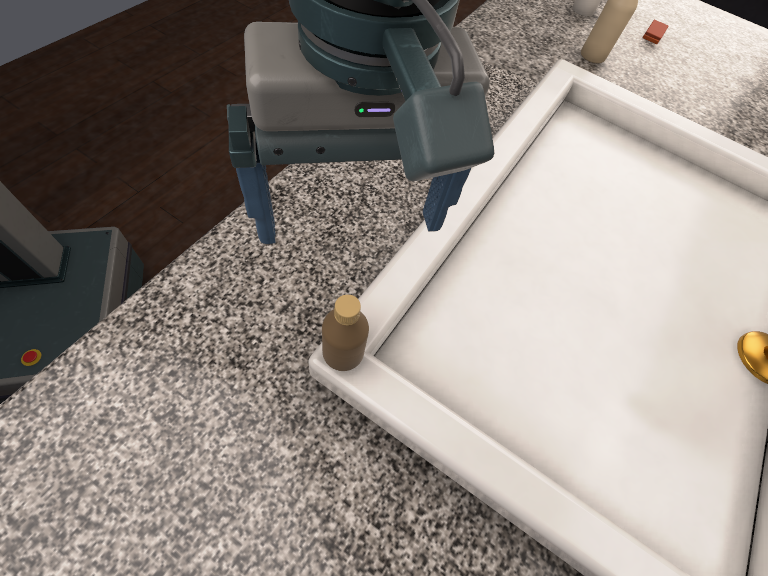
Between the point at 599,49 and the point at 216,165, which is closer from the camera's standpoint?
the point at 599,49

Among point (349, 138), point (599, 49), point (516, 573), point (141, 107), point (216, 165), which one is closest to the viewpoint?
point (349, 138)

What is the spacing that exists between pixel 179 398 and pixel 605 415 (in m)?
0.573

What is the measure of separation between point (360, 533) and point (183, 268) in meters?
0.442

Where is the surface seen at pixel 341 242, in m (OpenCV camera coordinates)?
(-0.070, -0.075, 0.685)

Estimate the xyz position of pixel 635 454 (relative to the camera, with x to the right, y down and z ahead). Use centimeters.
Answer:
(33.6, 22.2, 55.6)

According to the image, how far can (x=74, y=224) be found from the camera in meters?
1.667

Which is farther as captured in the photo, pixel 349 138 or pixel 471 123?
pixel 349 138

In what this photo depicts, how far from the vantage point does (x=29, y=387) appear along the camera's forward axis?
0.521m

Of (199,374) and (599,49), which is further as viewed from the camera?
(599,49)

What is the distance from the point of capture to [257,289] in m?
0.625

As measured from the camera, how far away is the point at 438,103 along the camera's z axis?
121mm

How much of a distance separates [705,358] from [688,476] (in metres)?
0.192

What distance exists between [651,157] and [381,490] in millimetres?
842

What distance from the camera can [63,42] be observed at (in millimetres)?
2192

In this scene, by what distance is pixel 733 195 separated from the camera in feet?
2.748

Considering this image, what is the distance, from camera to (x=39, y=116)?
1.922m

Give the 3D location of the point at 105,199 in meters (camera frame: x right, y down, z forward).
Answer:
(-1.165, -0.370, 1.742)

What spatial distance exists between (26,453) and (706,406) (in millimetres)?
892

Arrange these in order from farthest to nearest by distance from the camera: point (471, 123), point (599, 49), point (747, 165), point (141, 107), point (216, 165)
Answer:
point (141, 107) → point (216, 165) → point (599, 49) → point (747, 165) → point (471, 123)

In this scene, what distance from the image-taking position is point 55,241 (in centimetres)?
126.4

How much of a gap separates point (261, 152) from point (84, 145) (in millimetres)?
2181

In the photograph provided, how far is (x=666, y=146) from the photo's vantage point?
87.5cm
